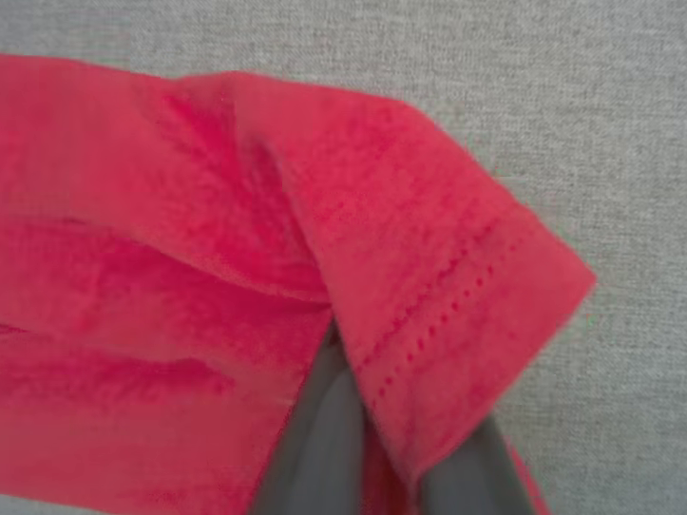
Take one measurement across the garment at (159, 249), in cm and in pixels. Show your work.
Physical size ≈ 14.4 cm
Endpoints: (104, 511), (197, 76)
Apparent size = √((197 − 104)² + (511 − 76)²) = 445 px
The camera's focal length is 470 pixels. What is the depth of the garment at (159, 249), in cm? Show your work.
Depth = focal length × physical size ÷ apparent size = 470 × 14.4 ÷ 445 = 15.2 cm
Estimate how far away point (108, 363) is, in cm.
14.8
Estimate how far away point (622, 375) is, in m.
0.131
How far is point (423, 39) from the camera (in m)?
0.137
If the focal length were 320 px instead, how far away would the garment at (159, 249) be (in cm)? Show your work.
Depth = focal length × physical size ÷ apparent size = 320 × 14.4 ÷ 445 = 10.4 cm
